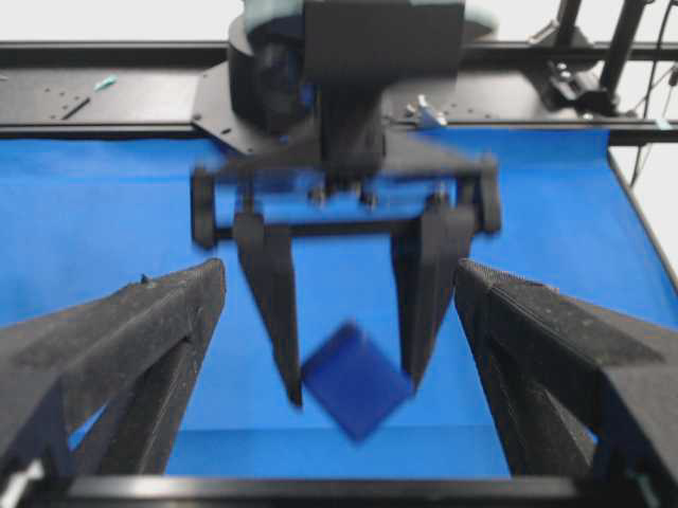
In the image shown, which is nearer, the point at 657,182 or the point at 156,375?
the point at 156,375

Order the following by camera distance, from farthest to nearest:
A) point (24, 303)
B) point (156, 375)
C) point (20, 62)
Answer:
1. point (20, 62)
2. point (24, 303)
3. point (156, 375)

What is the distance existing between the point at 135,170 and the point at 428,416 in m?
0.349

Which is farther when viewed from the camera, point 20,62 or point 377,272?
point 20,62

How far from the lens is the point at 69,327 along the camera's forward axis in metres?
0.110

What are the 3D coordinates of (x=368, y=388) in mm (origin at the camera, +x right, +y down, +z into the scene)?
(16, 54, 260)

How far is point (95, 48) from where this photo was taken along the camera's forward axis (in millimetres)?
753

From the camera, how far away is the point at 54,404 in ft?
0.296

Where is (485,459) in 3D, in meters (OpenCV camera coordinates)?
(0.099, 0.132, 0.423)

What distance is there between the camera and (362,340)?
25.9cm

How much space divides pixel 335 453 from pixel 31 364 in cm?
35.0

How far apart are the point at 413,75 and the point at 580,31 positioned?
25.46 inches

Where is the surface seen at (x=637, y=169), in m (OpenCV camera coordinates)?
(0.295, -0.076, 0.640)

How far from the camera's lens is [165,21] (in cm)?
84.1

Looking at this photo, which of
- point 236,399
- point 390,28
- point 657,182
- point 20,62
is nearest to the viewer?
point 390,28

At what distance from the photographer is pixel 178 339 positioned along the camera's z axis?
0.136 meters

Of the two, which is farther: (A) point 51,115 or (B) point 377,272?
(A) point 51,115

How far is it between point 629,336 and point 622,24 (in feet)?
2.233

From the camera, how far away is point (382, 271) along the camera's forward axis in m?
0.538

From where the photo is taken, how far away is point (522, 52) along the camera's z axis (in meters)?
0.778

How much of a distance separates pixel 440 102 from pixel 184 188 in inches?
11.44

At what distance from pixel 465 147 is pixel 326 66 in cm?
43.9

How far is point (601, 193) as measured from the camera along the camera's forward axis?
0.615 meters
